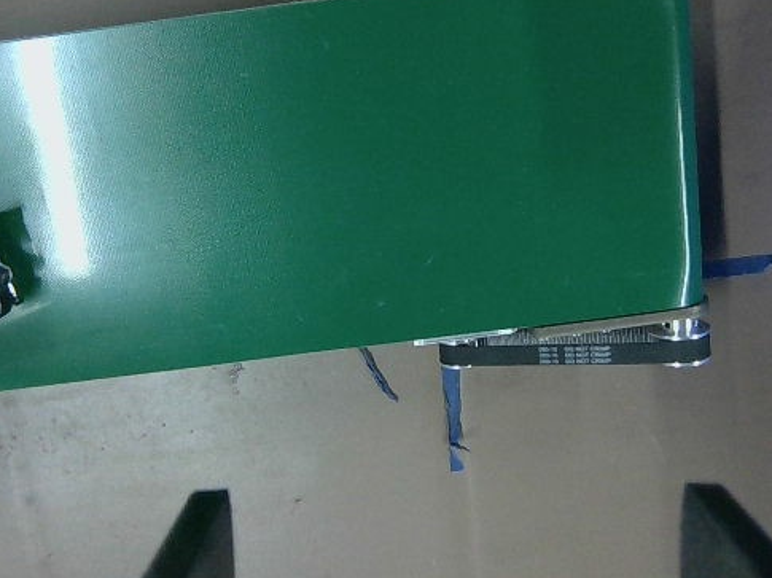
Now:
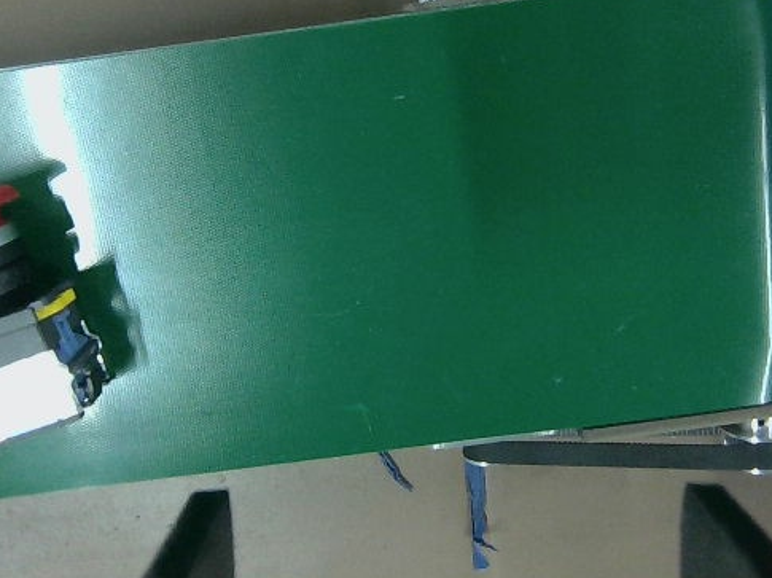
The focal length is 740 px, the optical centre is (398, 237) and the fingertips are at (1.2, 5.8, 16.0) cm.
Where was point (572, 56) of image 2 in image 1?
[521, 24]
